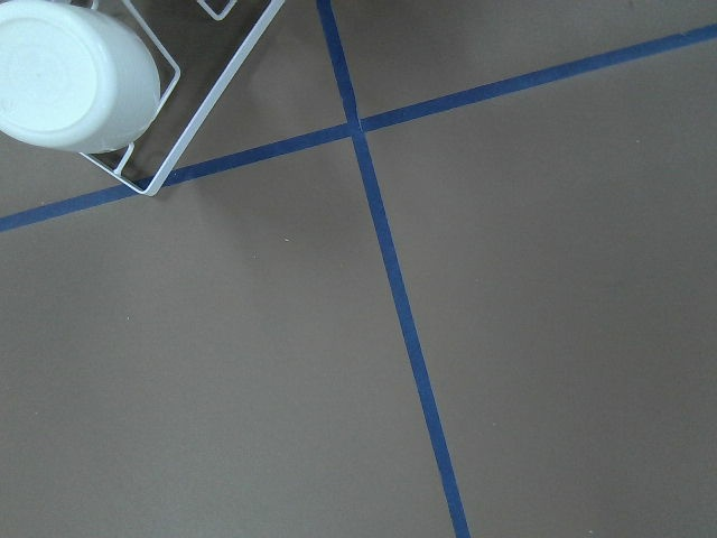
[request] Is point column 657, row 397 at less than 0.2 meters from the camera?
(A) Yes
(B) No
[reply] (B) No
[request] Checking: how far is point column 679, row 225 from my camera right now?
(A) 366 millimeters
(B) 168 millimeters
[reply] (A) 366 millimeters
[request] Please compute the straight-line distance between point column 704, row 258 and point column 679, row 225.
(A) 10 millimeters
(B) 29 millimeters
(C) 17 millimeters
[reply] (B) 29 millimeters
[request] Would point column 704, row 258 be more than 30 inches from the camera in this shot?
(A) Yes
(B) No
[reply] (B) No
